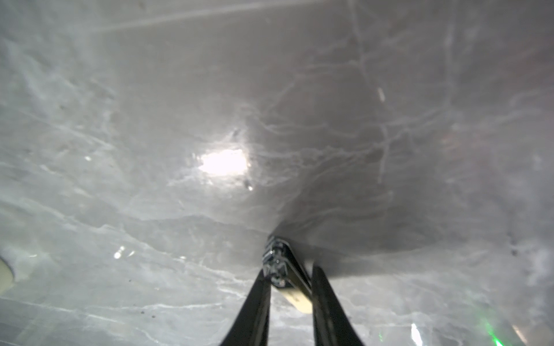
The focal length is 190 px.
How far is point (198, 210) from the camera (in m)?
0.085
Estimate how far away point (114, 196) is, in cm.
8.5
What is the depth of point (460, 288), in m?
0.098
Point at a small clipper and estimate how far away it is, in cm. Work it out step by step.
Position in the image: (285, 273)
Edge pixels: (273, 285), (303, 267)
Span in pixels = sqrt((303 - 273)**2 + (285 - 267)**2) = 35 px
Real span ~ 1.6 cm
Distance from the camera = focal length * real span / span in pixels = 190 * 1.6 / 35 = 8.7 cm
